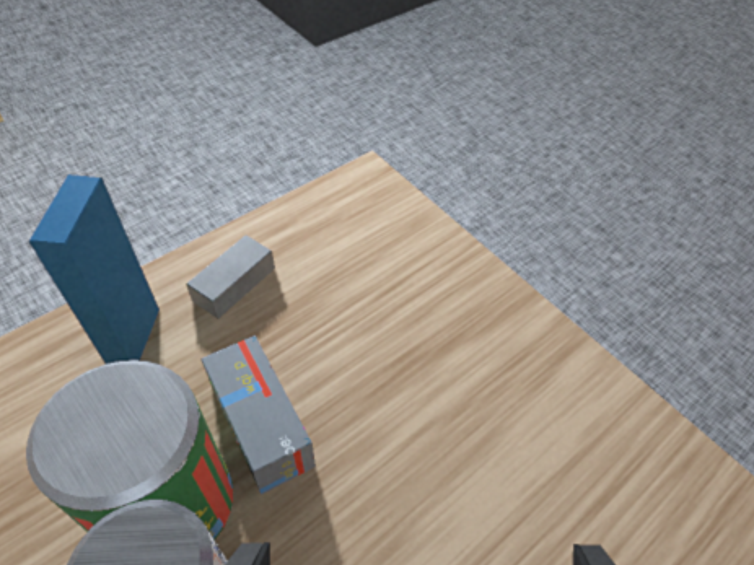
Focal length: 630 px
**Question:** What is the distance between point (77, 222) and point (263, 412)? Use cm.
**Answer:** 14.6 centimeters

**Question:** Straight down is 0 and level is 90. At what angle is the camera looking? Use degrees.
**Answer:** 38°

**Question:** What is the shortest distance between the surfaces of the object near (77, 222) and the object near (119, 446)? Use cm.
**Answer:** 6.4 centimeters

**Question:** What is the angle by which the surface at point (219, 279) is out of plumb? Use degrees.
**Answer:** 90°

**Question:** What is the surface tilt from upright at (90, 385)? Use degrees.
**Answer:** 89°

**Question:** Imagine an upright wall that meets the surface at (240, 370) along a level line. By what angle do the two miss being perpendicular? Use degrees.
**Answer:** 0°

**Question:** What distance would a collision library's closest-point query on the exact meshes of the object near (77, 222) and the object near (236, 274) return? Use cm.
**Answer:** 2.2 centimeters

